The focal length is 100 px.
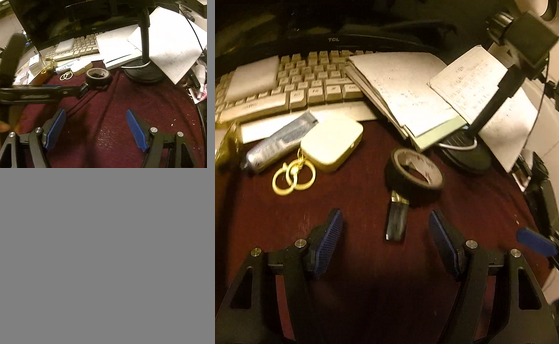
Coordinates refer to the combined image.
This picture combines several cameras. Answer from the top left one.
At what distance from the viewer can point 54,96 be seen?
0.385 ft

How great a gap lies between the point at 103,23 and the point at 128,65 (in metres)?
0.223

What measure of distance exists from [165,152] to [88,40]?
39.7 centimetres

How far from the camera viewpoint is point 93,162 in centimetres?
11.1

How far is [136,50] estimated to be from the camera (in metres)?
0.232

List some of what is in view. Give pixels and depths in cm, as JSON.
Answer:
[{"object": "tape", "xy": [98, 76], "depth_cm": 22.5}, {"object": "cloth", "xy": [113, 110], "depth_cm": 17.0}]

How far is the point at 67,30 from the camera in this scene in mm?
361

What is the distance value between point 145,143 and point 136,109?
0.098 meters

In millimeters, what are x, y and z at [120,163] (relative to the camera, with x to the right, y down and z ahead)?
(26, 107, 104)

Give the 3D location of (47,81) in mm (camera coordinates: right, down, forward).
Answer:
(-183, -8, 295)

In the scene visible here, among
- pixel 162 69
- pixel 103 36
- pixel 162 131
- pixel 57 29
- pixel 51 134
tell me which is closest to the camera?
pixel 51 134

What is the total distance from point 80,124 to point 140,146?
12.1 cm

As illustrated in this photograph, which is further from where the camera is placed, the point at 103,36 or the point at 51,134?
the point at 103,36

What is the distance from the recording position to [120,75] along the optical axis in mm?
228

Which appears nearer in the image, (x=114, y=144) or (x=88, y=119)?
(x=114, y=144)

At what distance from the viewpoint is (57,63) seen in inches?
12.69

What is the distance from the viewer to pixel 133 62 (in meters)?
0.223

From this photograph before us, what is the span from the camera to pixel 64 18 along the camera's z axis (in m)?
0.316
